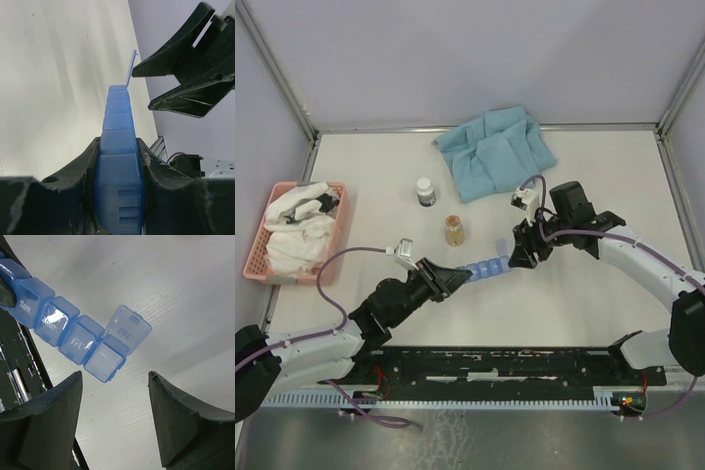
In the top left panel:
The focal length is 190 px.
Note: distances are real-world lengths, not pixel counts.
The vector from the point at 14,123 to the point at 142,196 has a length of 18.0 cm.
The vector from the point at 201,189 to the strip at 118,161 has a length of 6.8 cm.
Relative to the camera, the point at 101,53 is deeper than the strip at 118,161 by 33.6 cm.
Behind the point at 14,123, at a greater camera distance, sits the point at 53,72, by 7.2 cm.
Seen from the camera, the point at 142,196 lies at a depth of 8.6 cm.
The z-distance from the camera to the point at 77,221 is 6.4 cm.
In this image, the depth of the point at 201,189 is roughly 3.3 cm.
